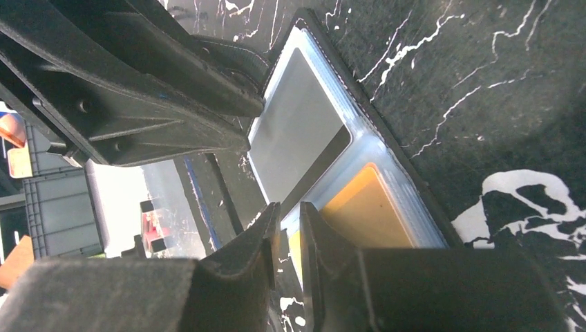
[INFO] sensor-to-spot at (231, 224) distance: 296 millimeters
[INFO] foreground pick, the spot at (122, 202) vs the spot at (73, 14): The spot at (73, 14)
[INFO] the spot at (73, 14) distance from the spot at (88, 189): 2338 millimeters
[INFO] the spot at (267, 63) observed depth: 175 millimeters
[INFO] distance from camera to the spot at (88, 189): 2057 millimeters
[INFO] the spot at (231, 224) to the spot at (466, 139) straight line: 243 millimeters
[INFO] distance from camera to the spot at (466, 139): 92 millimeters
